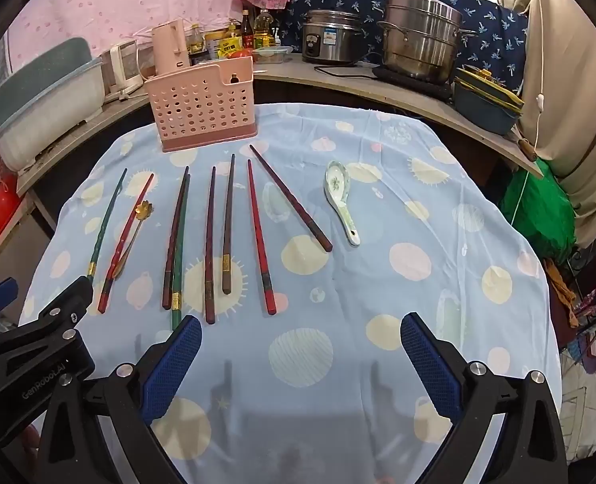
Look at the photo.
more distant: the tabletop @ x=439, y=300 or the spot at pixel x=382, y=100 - The spot at pixel x=382, y=100.
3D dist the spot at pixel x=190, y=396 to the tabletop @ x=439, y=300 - 23 cm.
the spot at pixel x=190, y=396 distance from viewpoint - 15 cm.
